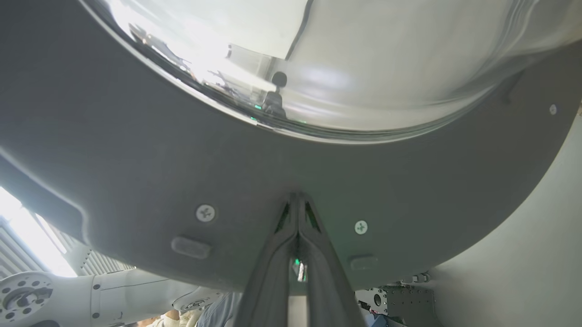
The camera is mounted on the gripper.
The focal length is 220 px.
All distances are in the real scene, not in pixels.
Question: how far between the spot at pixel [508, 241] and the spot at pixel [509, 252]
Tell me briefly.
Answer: They're about 18mm apart.

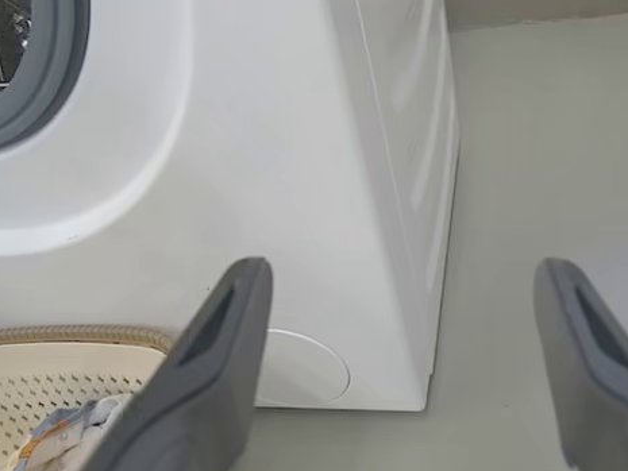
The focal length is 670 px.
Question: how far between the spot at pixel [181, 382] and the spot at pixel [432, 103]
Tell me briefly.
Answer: They're about 535mm apart.

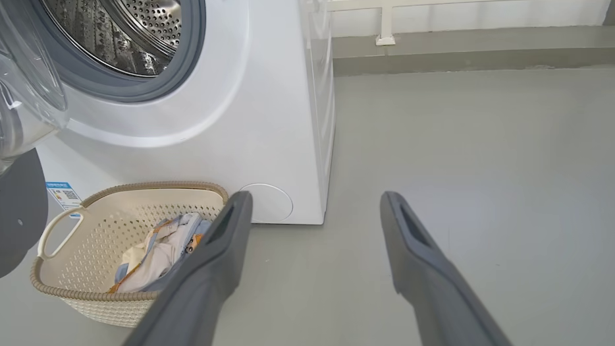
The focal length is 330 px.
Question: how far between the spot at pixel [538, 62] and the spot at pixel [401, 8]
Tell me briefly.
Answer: They're about 484mm apart.

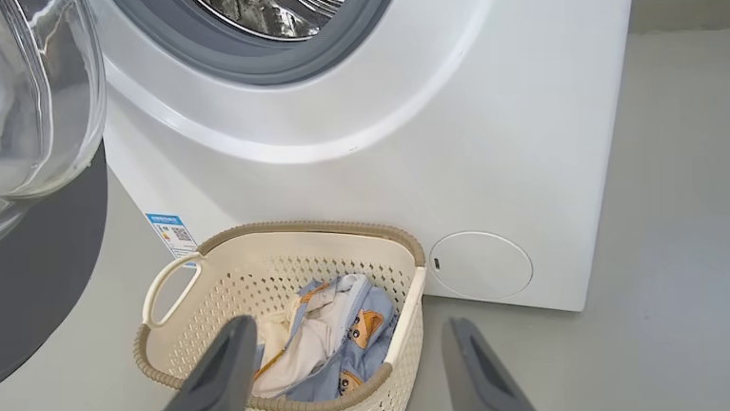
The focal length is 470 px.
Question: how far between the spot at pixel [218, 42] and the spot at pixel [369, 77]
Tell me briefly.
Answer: They're about 158mm apart.

